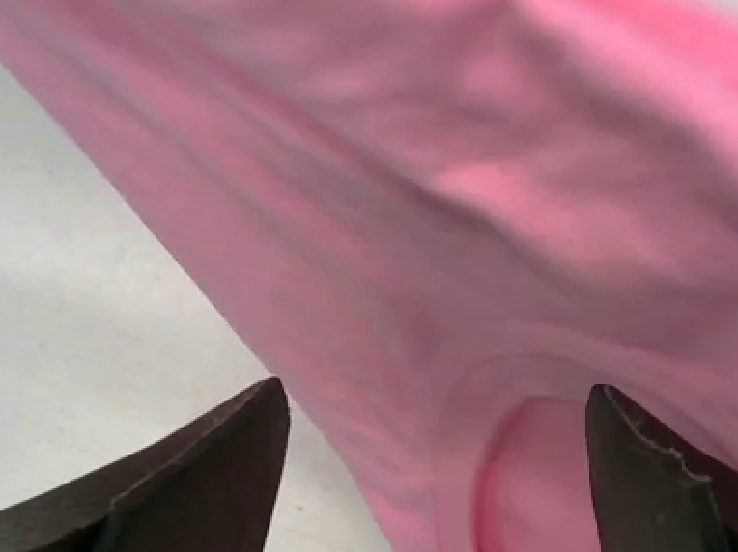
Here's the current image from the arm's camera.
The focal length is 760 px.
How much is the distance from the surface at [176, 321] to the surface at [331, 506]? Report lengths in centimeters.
12.5 centimeters
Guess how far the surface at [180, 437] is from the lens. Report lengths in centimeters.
11.6 centimeters
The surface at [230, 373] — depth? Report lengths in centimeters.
39.1 centimeters
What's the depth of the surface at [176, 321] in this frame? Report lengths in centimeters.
40.5 centimeters
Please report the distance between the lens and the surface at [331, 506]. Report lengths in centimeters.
36.6 centimeters
